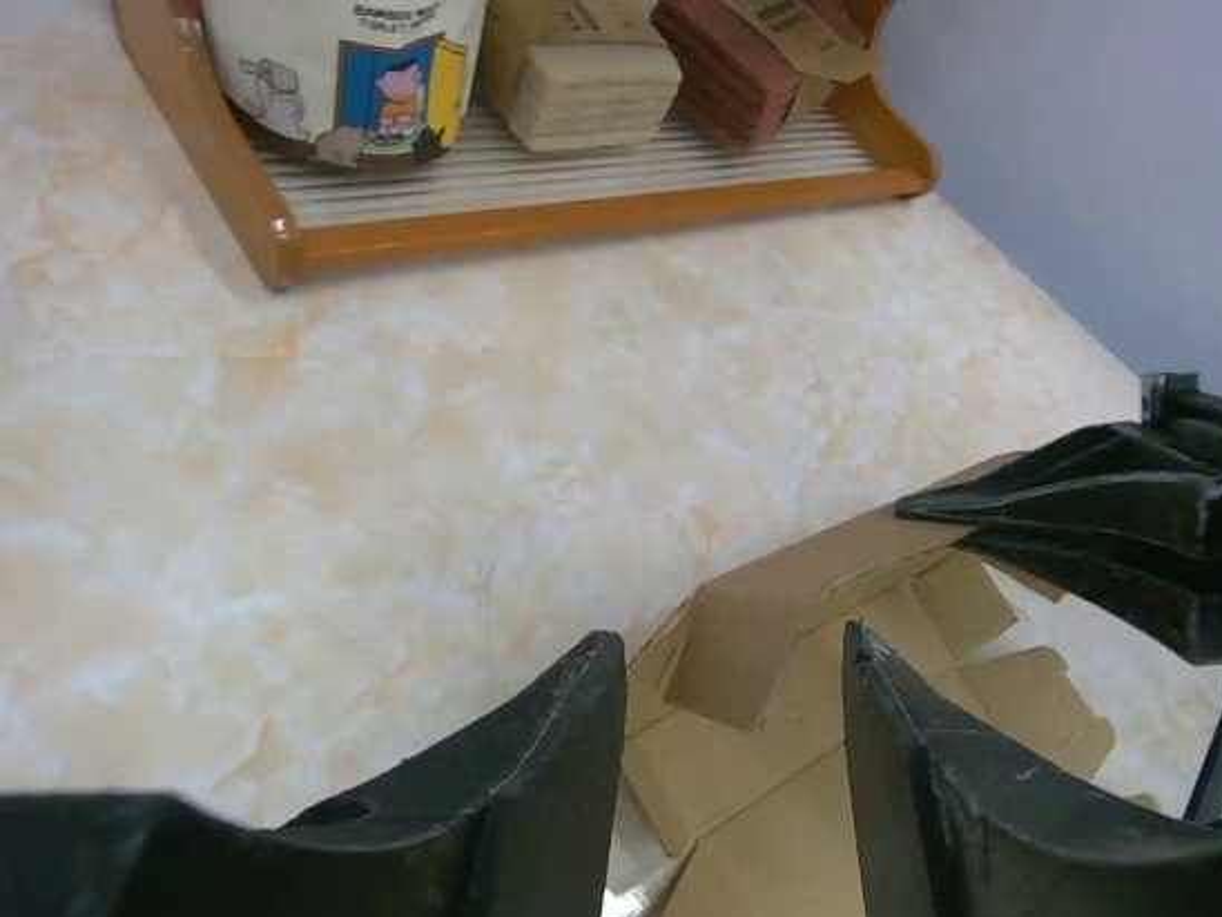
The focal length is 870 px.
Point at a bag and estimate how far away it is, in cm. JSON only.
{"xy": [353, 83], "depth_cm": 38.1}
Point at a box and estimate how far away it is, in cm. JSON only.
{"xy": [736, 764], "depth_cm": 35.7}
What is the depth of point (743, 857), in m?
0.34
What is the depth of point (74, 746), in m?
0.27
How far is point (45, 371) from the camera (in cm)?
32.8
